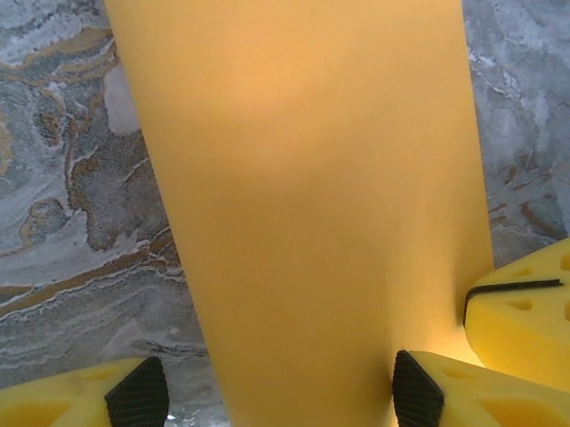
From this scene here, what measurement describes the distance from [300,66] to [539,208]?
8.7 cm

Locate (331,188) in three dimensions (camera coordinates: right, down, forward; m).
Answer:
(0.010, -0.006, 0.091)

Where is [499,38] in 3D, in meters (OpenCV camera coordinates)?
(0.056, -0.046, 0.110)

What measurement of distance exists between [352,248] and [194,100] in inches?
1.85

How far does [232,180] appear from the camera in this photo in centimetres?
8.2

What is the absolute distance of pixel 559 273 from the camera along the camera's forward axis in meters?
0.104

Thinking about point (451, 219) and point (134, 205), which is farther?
point (451, 219)

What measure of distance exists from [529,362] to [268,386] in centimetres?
5.9

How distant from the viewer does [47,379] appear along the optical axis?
0.072m

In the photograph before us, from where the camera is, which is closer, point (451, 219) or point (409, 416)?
point (409, 416)

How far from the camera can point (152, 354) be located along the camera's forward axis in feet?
0.295

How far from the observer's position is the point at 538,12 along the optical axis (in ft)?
0.373

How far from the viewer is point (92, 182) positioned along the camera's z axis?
81 millimetres

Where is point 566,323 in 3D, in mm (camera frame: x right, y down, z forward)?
(59, 23, 89)

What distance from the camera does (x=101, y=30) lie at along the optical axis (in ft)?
0.254

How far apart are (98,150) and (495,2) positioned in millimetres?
104

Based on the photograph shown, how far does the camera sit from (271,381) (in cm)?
9.4

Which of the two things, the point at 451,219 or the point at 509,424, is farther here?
the point at 451,219

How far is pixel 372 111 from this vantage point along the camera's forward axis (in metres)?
0.094
